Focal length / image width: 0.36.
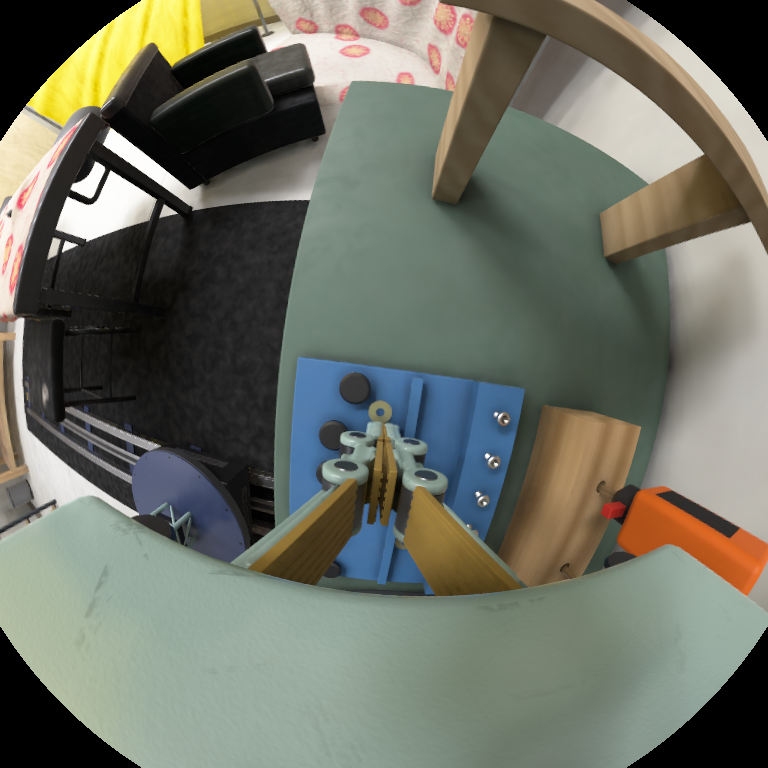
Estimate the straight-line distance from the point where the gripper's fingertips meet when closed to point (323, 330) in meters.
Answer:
0.106

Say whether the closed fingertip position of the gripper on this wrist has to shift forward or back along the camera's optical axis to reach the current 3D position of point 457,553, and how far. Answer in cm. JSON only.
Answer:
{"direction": "back", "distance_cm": 12.0}

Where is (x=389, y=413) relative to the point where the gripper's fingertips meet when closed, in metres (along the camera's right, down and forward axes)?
(0.006, -0.026, 0.017)

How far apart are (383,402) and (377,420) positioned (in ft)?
0.049

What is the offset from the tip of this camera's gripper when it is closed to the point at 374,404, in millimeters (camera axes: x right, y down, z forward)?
(-5, -33, 16)

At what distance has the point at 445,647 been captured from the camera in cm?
1.8

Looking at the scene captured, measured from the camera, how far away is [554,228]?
8.15 inches

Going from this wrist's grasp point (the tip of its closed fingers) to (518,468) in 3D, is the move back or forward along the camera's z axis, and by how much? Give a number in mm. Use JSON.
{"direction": "forward", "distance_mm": 38}

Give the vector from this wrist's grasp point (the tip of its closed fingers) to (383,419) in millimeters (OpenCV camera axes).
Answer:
(2, -21, 17)

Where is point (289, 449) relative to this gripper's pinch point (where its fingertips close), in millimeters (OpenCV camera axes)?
(-82, 9, 34)

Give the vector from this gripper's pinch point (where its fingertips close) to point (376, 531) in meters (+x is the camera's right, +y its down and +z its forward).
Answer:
(-0.005, 0.086, 0.030)

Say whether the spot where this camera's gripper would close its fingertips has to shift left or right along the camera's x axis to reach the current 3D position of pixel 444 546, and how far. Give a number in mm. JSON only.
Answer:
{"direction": "right", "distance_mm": 23}

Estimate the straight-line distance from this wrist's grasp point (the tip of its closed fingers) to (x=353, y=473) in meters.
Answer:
0.084

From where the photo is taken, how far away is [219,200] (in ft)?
2.510

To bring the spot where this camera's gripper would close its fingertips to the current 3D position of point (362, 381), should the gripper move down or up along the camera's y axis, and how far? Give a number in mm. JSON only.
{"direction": "up", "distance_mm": 50}

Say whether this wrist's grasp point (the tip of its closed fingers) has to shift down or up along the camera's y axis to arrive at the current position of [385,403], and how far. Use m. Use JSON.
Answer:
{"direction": "up", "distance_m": 0.034}

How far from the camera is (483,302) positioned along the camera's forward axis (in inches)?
8.49

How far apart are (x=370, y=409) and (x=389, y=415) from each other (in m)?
0.015

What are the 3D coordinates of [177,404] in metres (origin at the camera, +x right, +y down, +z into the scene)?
(-0.798, 0.079, 0.847)
